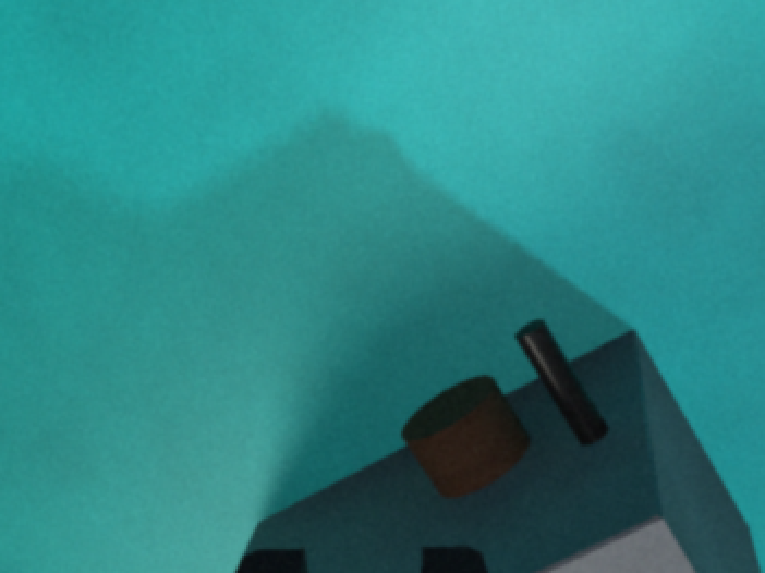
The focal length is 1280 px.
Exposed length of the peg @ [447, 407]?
11 mm.
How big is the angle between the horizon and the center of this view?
70 deg.
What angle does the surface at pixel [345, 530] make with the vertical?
0 deg.
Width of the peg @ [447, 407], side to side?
17 mm.
